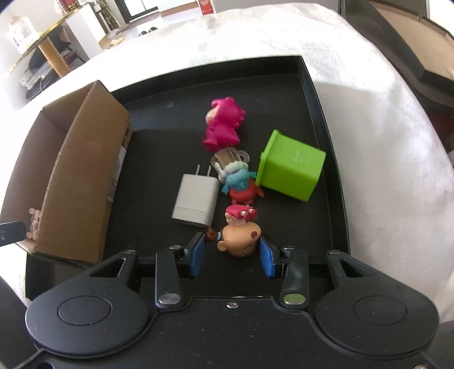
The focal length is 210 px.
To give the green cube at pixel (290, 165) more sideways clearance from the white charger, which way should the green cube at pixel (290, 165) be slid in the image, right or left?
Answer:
right
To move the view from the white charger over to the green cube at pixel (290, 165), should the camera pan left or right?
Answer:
right
